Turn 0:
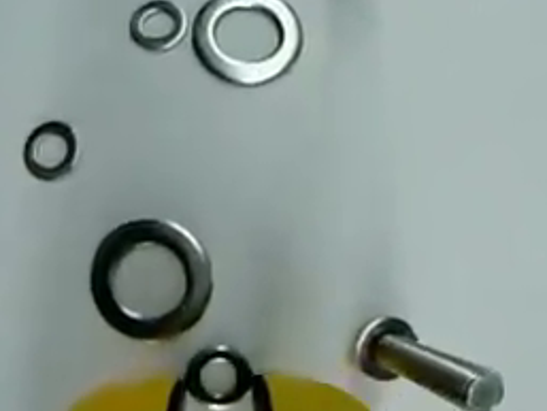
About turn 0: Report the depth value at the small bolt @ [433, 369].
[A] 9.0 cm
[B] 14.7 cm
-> [A]
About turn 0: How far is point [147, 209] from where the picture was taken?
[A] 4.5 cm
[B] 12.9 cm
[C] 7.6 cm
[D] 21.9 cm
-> [B]
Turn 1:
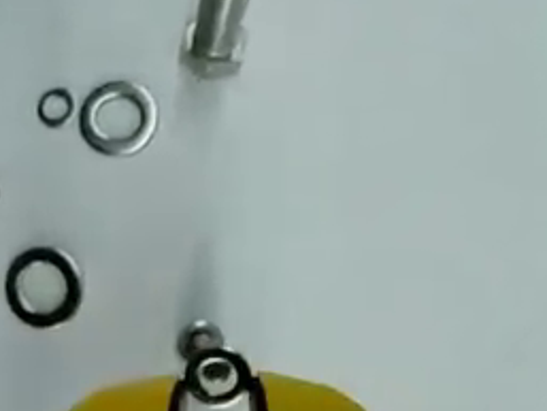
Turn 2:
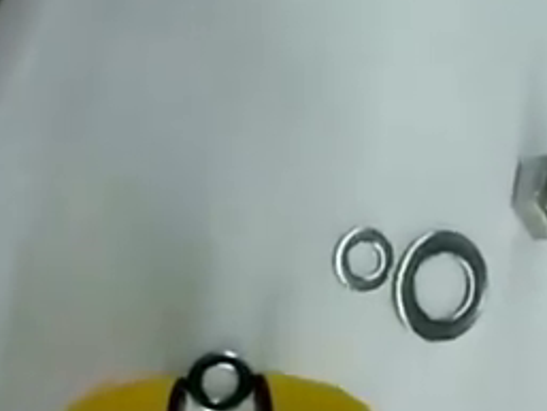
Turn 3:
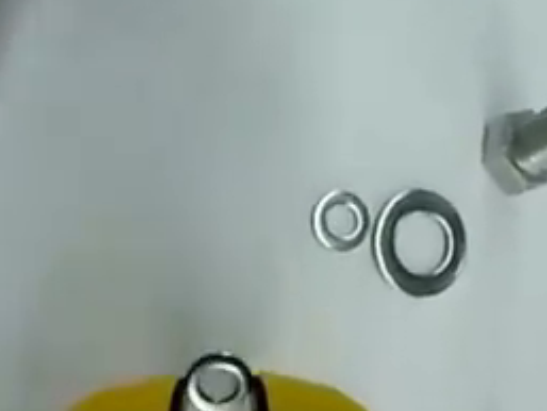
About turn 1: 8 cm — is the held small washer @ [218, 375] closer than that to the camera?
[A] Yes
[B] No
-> [B]
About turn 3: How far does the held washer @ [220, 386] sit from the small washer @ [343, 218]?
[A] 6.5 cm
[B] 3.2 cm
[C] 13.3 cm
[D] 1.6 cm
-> [A]
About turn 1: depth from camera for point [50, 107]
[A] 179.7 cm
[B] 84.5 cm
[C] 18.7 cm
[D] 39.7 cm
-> [C]
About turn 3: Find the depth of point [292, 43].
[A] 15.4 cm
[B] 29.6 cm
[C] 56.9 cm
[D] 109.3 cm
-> [A]
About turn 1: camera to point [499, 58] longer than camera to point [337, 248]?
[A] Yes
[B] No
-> [A]
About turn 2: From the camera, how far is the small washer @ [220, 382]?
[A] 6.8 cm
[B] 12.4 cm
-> [B]
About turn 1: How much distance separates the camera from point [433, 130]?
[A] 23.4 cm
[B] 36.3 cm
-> [A]
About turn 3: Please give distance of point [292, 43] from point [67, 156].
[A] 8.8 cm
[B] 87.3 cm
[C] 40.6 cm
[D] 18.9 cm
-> [A]
